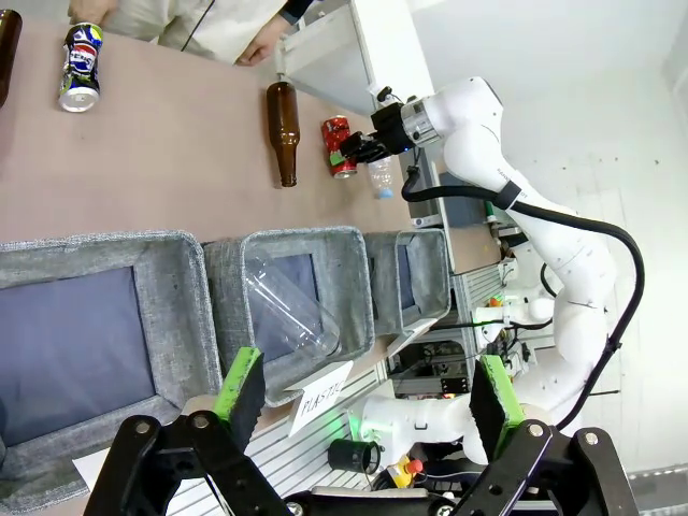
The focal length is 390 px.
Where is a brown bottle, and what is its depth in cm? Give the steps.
Location: (283, 110)
Edge pixels: (270, 135), (299, 133)
Size in the image = sqrt((299 - 270)^2 + (135 - 133)^2) = 29 px
Physical size: about 5.1 cm
Distance = focal length * physical size / size in the image = 390 * 5.1 / 29 = 68.6 cm
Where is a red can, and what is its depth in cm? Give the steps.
Location: (335, 128)
Edge pixels: (333, 118), (345, 178)
Size in the image = sqrt((345 - 333)^2 + (178 - 118)^2) = 61 px
Physical size: about 13.2 cm
Distance = focal length * physical size / size in the image = 390 * 13.2 / 61 = 84.4 cm
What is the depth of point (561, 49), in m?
2.17
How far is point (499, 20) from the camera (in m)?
2.01
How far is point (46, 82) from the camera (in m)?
0.34
